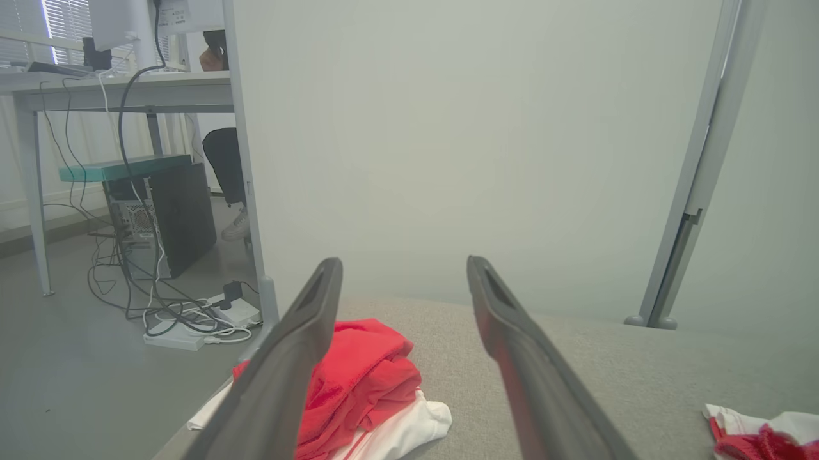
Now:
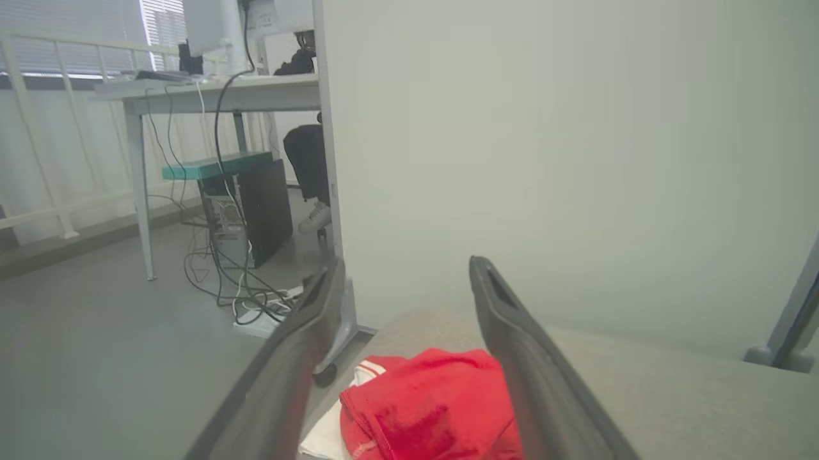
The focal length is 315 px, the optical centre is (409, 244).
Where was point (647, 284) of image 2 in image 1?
[538, 267]
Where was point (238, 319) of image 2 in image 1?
[149, 331]
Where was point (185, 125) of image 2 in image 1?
[90, 124]
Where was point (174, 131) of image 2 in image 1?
[76, 130]
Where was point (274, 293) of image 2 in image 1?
[192, 302]
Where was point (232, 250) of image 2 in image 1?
[144, 259]
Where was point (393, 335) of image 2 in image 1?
hidden
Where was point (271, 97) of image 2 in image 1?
[183, 95]
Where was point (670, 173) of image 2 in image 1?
[548, 170]
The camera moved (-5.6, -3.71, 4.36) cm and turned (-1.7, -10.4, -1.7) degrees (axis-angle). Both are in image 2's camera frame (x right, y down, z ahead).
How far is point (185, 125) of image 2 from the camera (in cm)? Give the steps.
Same point in image 1: (90, 124)
Lens distortion: too large to triangulate
Estimated depth ≈ 234.5 cm
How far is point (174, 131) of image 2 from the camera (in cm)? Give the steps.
Same point in image 1: (76, 130)
Lens distortion: too large to triangulate
Estimated depth ≈ 226.0 cm
